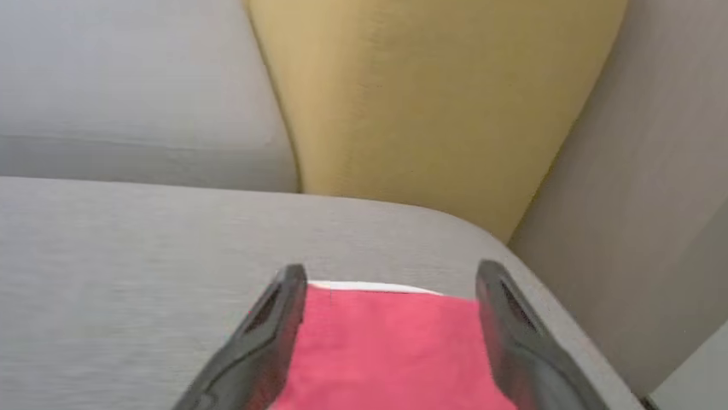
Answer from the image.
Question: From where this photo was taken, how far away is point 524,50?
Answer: Roughly 43.8 cm from the viewpoint.

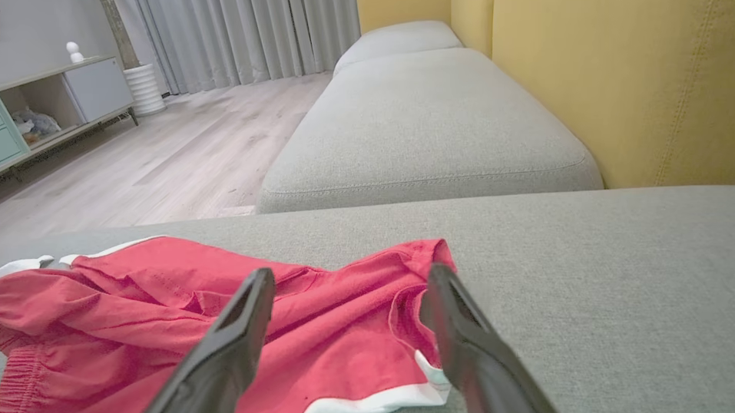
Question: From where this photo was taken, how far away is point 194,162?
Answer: Roughly 190.8 cm from the viewpoint.

